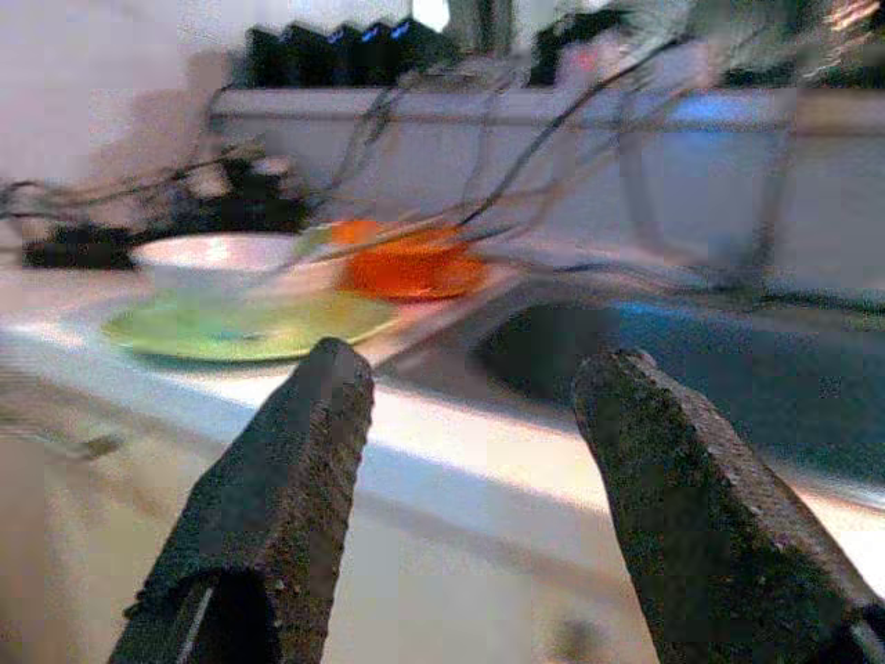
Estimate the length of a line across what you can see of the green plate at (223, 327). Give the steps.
True span: about 21.6 cm
Endpoints: (103, 330), (387, 325)
Span in pixels = sqrt((387 - 103)^2 + (330 - 325)^2) = 284 px
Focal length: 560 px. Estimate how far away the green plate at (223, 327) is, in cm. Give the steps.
Depth = focal length * true span / span in pixels = 560 * 21.6 / 284 = 42.6 cm
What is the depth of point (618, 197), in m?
0.68
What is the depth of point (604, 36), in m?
0.65
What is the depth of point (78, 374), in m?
0.40
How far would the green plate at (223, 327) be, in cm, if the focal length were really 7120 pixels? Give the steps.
Depth = focal length * true span / span in pixels = 7120 * 21.6 / 284 = 541.5 cm
